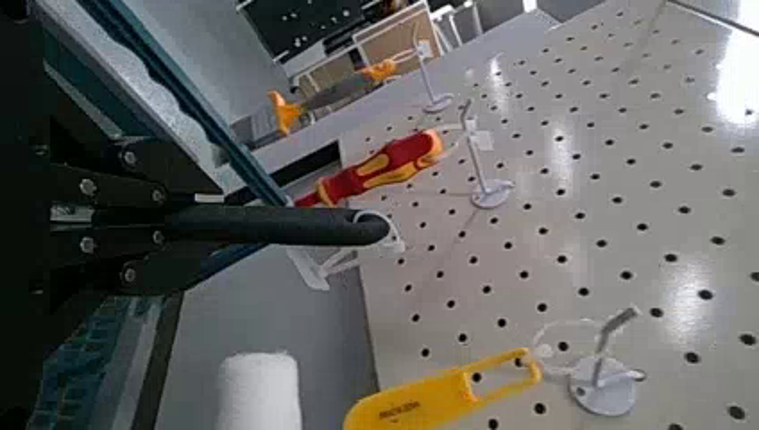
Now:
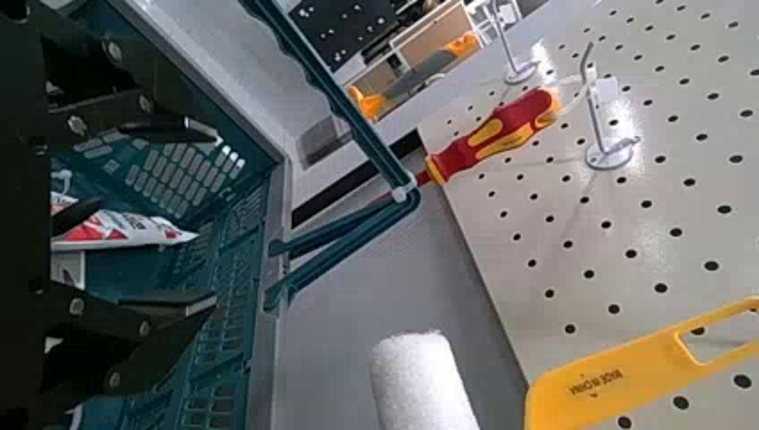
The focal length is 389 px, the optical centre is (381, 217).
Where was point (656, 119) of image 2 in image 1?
[532, 168]
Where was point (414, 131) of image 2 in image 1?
[335, 143]
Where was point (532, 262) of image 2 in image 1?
[408, 287]
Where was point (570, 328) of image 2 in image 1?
[425, 352]
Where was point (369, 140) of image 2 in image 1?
[246, 168]
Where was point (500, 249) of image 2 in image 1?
[384, 271]
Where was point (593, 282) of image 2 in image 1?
[452, 311]
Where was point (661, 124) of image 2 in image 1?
[535, 174]
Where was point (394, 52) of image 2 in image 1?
[356, 47]
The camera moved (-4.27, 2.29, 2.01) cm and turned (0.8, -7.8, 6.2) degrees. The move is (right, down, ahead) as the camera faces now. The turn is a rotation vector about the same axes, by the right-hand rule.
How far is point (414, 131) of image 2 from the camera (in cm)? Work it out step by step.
Same point in image 1: (335, 143)
Lens distortion: small
Corrected for the turn = (335, 143) rotated by (-0.8, 7.8, -6.2) degrees = (381, 152)
Parallax in x = 381 - 414 = -33 px
Pixels from centre = 381 - 381 = 0 px
Depth = (focal length × move right - pixels from centre × move ahead) / parallax = (389 × (-4.27) - 0 × 2.01) / (-33) = (-1661.03 - 0) / (-33) = -1661.03 / (-33) = 50.3 cm
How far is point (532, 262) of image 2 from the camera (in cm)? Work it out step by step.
Same point in image 1: (408, 287)
Lens distortion: small
Corrected for the turn = (408, 287) rotated by (-0.8, 7.8, -6.2) degrees = (470, 288)
Parallax in x = 470 - 532 = -62 px
Pixels from centre = 470 - 381 = 89 px
Depth = (focal length × move right - pixels from centre × move ahead) / parallax = (389 × (-4.27) - 89 × 2.01) / (-62) = (-1661.03 - 178.89) / (-62) = -1839.92 / (-62) = 29.7 cm
